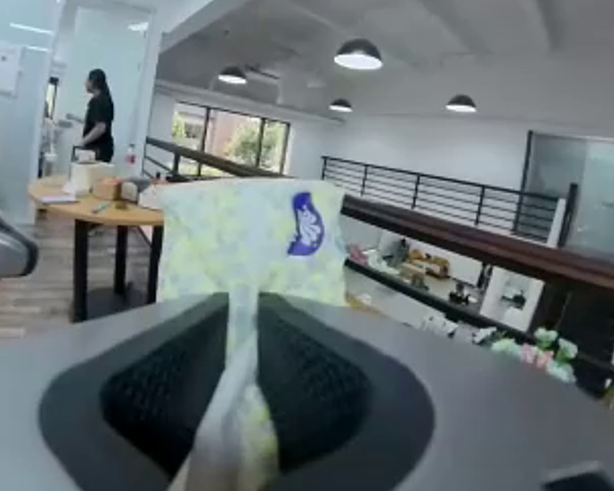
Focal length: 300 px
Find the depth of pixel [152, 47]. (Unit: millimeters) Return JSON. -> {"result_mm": 2478}
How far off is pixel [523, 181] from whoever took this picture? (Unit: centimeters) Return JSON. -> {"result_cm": 541}
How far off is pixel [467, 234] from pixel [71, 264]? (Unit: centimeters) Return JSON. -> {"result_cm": 257}
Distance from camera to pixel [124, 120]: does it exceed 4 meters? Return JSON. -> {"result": false}
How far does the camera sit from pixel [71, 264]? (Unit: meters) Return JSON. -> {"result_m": 2.05}
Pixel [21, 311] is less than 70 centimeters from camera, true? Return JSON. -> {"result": false}
